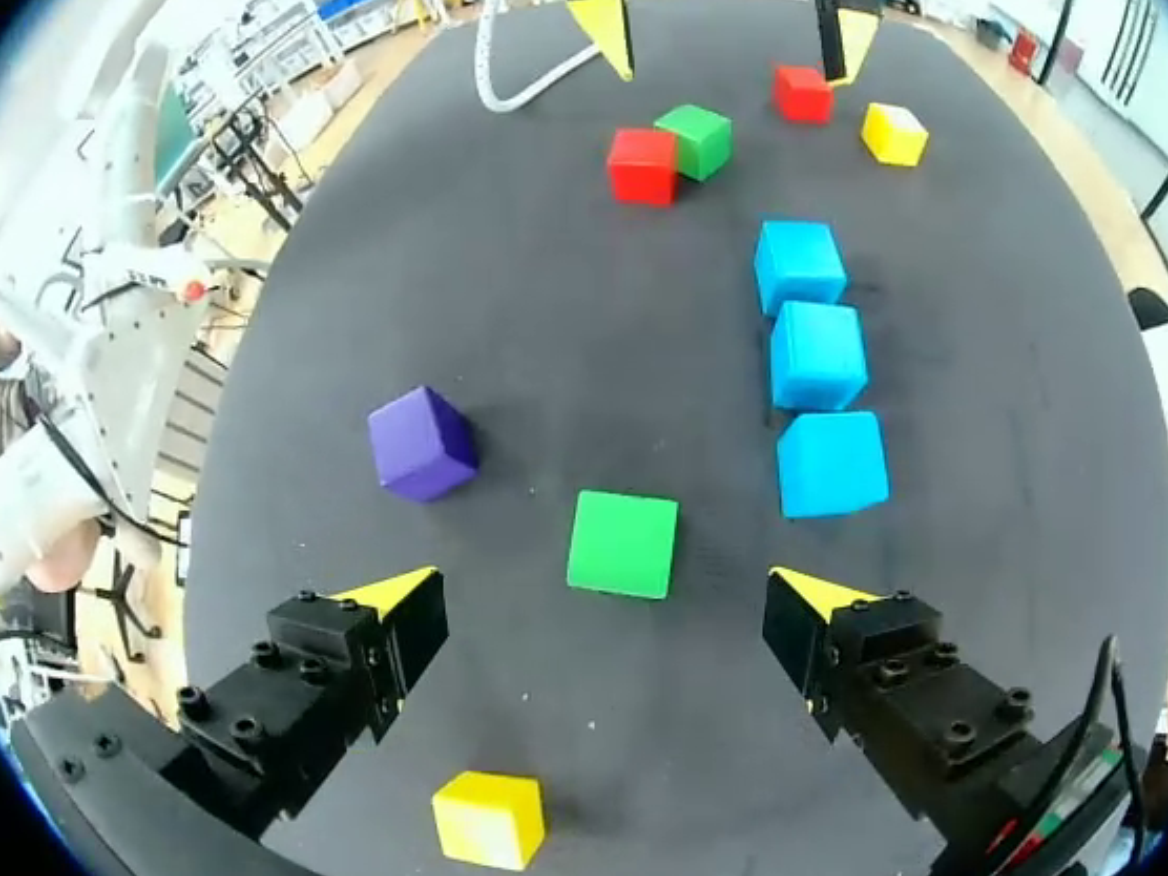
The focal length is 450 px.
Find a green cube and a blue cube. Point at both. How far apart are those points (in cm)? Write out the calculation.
Green cube: pixel (622, 534), depth: about 12.7 cm
Blue cube: pixel (832, 461), depth: about 12.7 cm
Gap across the image: about 6.9 cm
Depth gap = 12.7 - 12.7 = 0.0 cm
Straight-line distance = sqrt(gap across the image^2 + depth gap^2) = sqrt(6.9^2 + 0.0^2) = 6.9 cm
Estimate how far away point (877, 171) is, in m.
0.208
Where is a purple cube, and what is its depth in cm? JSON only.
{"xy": [419, 433], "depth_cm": 14.6}
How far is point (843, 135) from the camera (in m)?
0.222
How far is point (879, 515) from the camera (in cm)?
14.6
